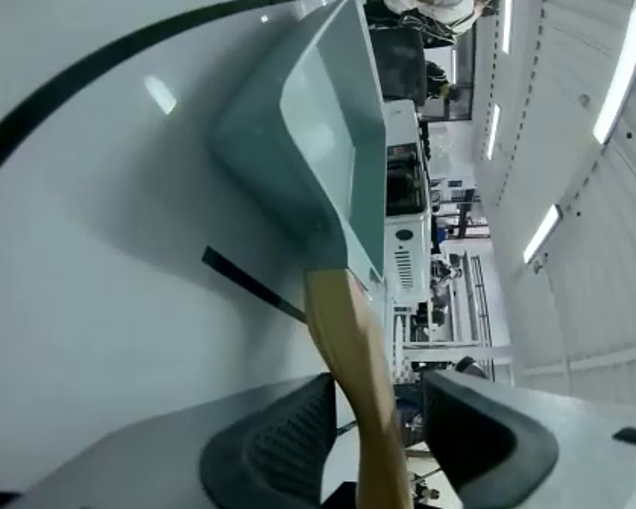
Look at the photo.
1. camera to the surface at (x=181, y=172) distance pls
~3.0 in
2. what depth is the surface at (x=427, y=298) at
~15.7 in
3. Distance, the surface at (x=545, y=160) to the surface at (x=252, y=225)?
~155.8 in
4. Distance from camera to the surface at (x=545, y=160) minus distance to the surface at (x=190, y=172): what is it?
~79.4 in
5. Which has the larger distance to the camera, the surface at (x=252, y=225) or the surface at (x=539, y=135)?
The surface at (x=539, y=135)
